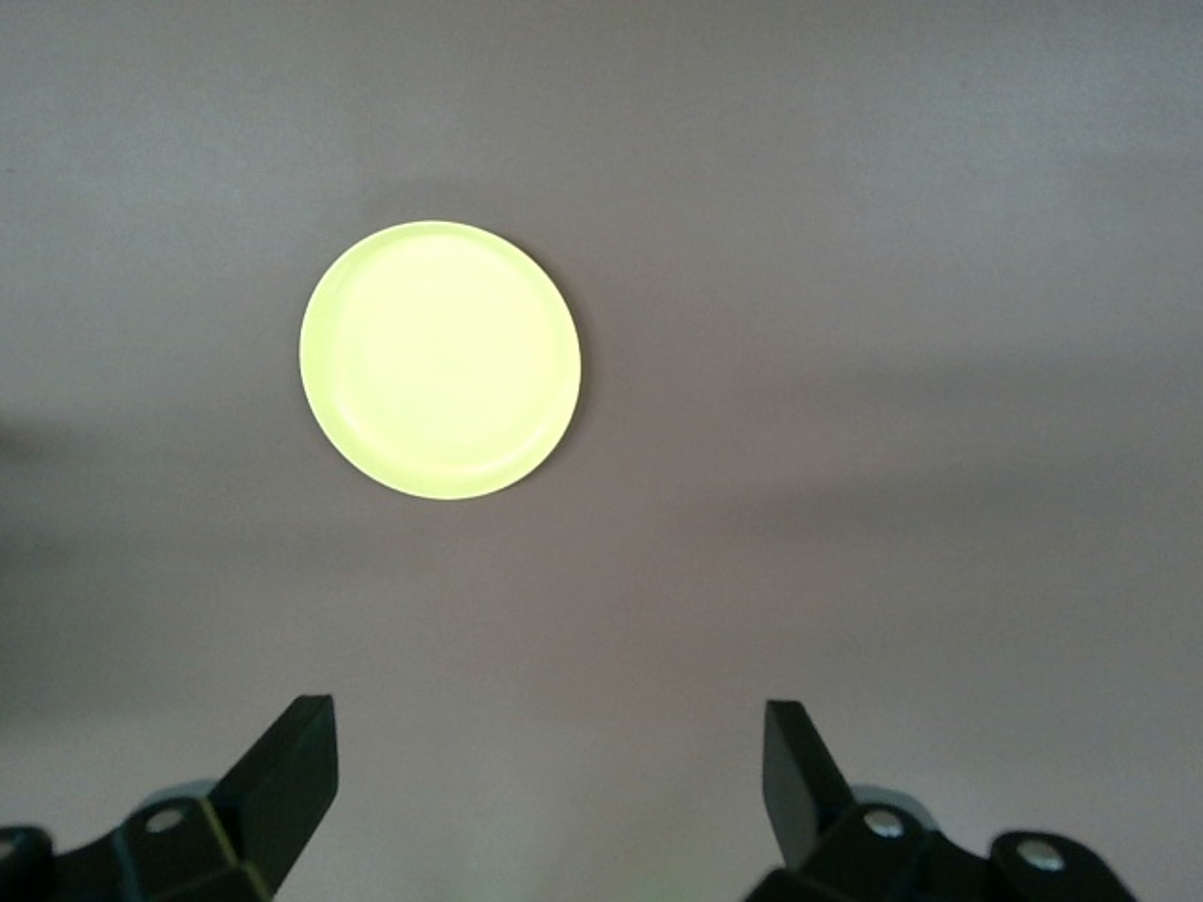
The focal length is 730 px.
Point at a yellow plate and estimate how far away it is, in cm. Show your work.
Location: (440, 352)
Opposite edges: (301, 360), (579, 360)
Size in pixels = 579 - 301 = 278 px
Real size: about 18.4 cm
Distance = focal length * real size / size in pixels = 730 * 18.4 / 278 = 48.3 cm
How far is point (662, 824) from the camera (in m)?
0.60
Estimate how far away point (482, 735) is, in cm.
57.3
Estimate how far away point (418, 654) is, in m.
0.55
